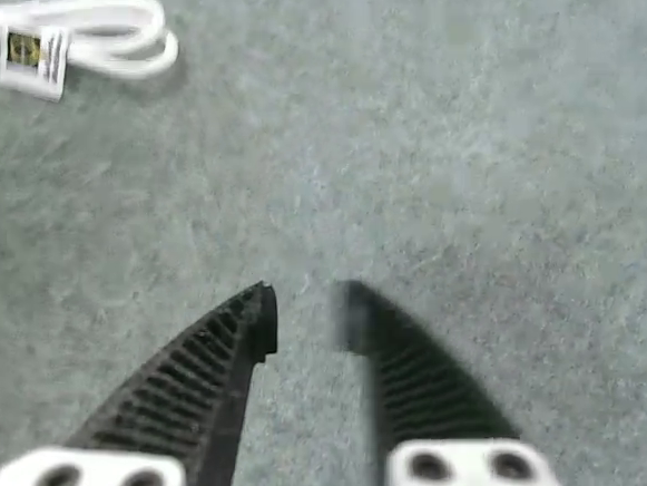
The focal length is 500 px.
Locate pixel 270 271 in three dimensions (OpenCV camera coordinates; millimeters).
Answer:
(-24, 13, 230)

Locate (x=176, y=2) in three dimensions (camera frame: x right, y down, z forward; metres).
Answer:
(-0.071, -0.115, 0.241)

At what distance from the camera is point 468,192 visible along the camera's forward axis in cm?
25.0

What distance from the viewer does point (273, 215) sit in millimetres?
233

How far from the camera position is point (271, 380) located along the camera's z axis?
8.82 inches

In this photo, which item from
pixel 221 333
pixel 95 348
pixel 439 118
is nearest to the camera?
pixel 221 333

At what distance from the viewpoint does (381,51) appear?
0.254m

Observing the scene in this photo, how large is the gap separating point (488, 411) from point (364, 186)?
0.163m

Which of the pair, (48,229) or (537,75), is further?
(537,75)

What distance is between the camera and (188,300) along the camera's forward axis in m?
0.223

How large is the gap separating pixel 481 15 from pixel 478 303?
151 mm

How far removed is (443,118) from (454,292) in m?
0.087

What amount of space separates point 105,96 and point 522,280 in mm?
214

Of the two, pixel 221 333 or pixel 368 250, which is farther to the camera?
pixel 368 250

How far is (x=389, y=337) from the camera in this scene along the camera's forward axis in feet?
0.367

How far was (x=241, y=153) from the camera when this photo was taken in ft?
0.771

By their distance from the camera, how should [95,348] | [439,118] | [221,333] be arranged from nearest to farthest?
1. [221,333]
2. [95,348]
3. [439,118]

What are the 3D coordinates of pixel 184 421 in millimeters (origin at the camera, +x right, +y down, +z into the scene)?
(-24, 31, 89)

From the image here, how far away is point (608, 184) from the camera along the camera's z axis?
26.3 centimetres

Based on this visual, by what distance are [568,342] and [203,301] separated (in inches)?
6.86

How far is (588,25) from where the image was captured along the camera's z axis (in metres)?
0.275

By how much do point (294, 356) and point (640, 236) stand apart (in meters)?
0.186

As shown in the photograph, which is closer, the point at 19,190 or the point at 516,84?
the point at 19,190
